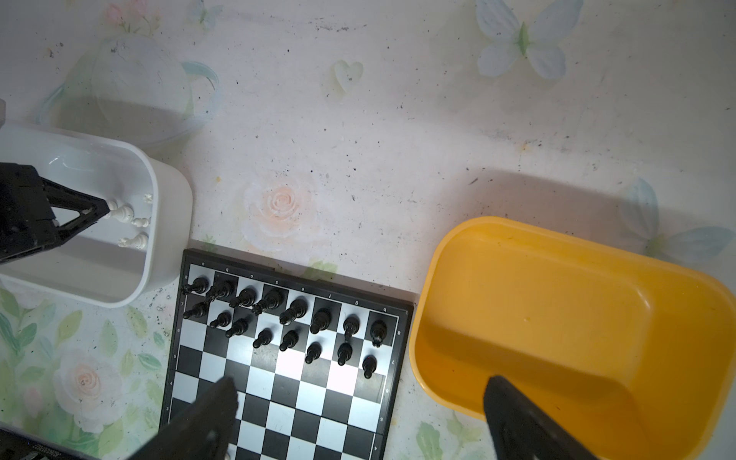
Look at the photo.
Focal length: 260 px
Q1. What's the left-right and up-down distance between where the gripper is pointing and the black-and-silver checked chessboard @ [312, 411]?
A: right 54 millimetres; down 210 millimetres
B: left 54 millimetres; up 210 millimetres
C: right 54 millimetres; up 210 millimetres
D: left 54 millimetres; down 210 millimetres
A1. D

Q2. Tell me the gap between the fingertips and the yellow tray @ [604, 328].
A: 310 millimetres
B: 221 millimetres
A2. A

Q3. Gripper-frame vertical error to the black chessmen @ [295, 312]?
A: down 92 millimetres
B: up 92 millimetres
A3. A

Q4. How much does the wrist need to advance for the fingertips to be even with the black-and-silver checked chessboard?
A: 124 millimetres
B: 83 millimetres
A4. A

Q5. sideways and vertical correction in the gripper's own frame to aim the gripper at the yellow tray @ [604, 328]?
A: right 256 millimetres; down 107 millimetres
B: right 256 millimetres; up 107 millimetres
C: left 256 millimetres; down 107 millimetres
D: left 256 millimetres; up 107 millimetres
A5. A

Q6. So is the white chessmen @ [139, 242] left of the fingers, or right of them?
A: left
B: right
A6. A

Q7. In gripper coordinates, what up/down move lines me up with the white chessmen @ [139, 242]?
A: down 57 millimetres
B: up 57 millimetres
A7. A

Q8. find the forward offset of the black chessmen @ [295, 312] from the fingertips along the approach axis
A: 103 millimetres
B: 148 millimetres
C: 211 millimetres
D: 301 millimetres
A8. B

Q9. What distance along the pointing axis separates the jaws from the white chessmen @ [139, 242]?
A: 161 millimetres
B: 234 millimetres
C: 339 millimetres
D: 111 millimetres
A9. B

